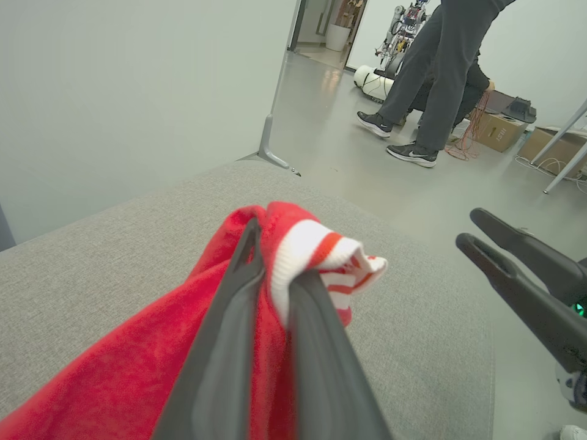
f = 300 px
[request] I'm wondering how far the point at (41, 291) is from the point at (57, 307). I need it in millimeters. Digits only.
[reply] 29
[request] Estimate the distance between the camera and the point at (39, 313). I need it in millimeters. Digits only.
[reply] 255
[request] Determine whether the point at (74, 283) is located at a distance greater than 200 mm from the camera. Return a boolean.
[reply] True
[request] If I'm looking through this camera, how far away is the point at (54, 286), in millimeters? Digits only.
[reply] 283
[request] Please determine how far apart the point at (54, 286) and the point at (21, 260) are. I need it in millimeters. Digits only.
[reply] 59
